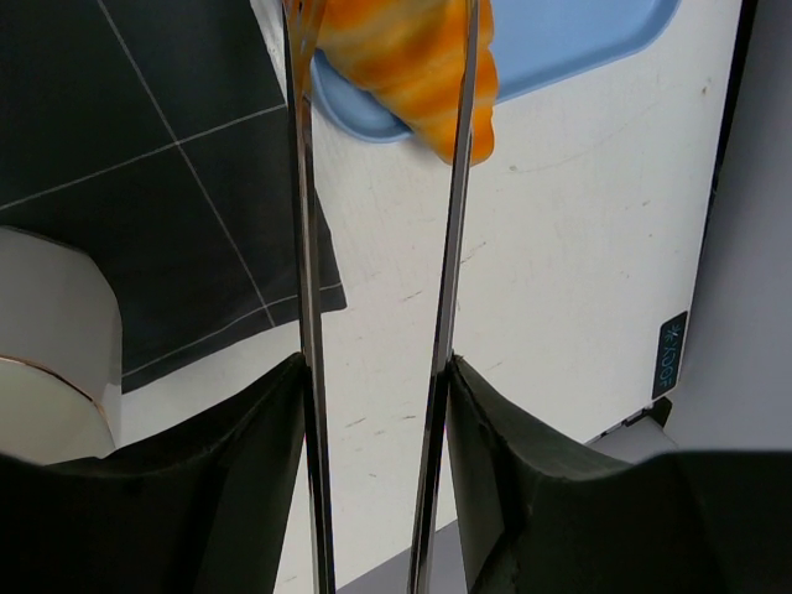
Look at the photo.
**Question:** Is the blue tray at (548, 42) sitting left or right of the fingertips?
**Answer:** Pretty sure it's right.

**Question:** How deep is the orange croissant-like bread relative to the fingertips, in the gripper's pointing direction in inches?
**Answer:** 4.4 inches forward.

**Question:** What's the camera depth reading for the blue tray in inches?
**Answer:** Around 10.2 inches.

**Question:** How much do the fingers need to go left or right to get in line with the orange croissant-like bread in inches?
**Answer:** Around 0.3 inches to the right.

